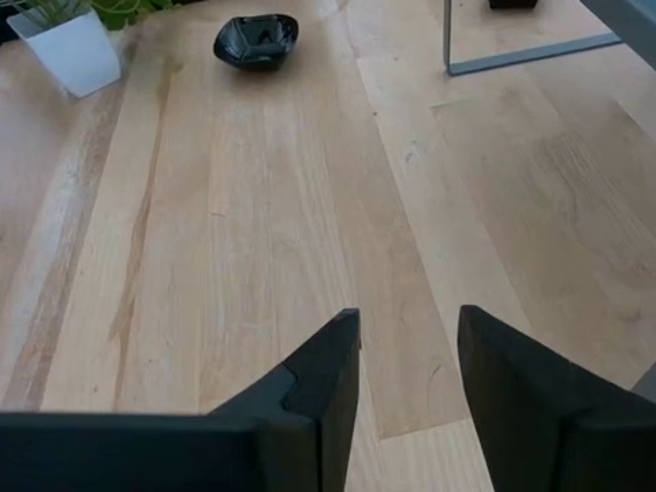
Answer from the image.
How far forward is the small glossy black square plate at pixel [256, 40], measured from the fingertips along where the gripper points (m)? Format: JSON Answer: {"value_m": 0.381}
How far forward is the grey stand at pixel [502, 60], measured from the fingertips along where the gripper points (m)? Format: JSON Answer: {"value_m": 0.339}
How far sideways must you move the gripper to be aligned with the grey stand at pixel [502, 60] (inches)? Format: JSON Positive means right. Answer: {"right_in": 4.6}
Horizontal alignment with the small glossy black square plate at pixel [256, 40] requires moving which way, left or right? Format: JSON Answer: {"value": "left"}
